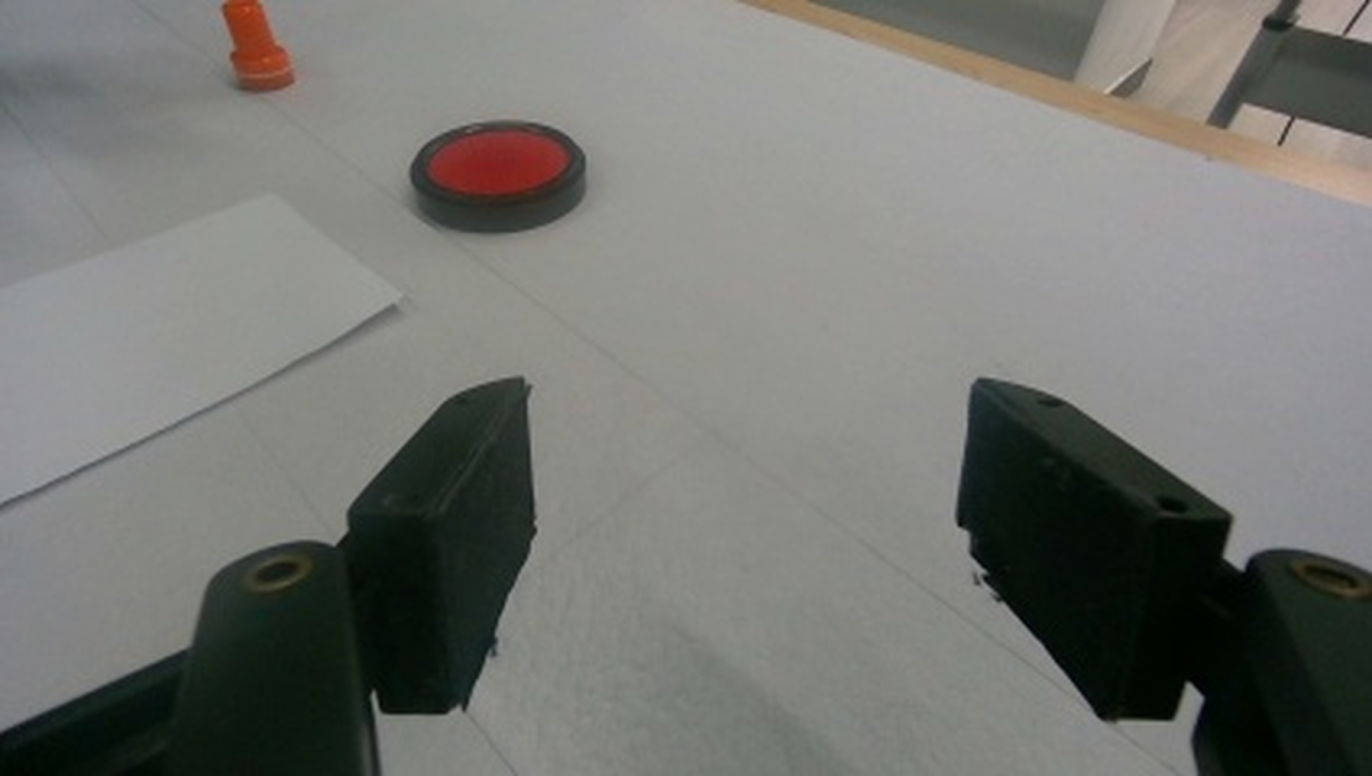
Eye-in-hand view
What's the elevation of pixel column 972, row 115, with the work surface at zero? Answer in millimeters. 0 millimetres
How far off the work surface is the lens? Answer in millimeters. 149 millimetres
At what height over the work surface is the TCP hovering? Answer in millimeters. 65 millimetres
